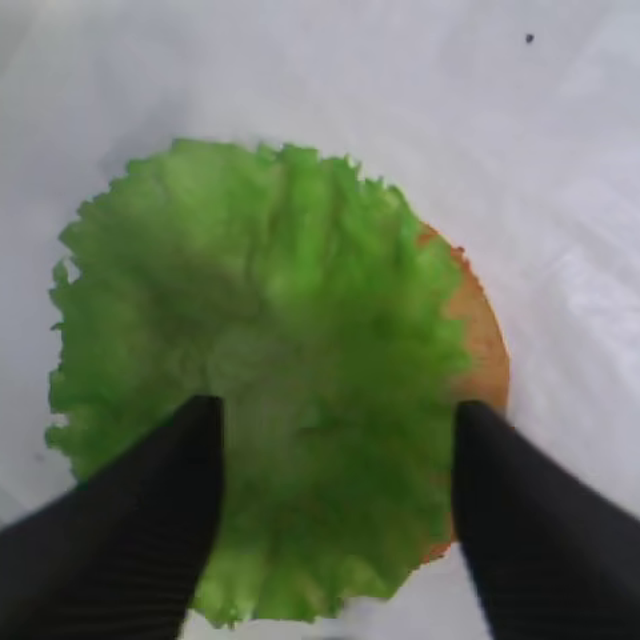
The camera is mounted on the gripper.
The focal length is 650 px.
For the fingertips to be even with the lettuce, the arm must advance 1.2 inches.
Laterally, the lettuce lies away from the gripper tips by 0.8 inches left.
